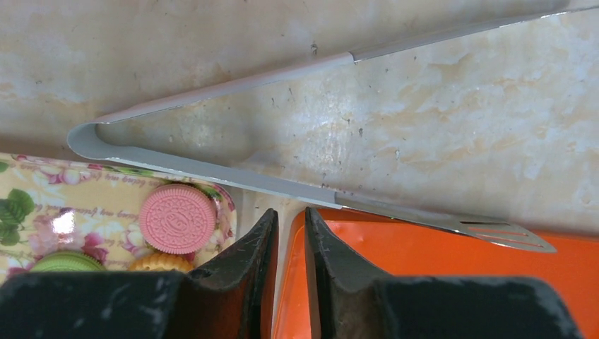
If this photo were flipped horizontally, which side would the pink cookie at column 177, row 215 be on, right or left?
right

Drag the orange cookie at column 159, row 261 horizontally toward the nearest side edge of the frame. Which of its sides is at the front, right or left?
left

